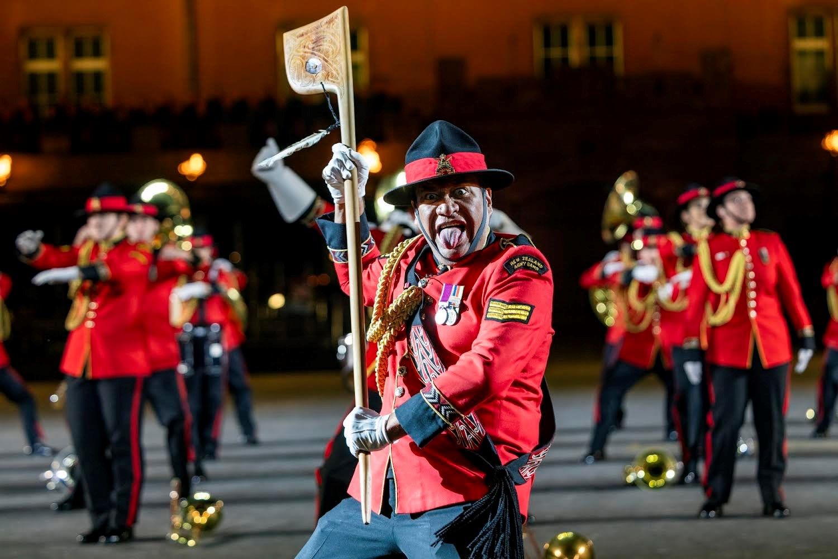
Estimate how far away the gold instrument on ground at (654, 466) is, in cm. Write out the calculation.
Endpoints: (623, 470), (678, 470)
Real size ≈ 36.7 cm
Size in the image = 678 - 623 = 55 px
Focal length ≈ 2610 px
Depth = focal length × real size / size in the image = 2610 × 36.7 / 55 = 1741.6 cm
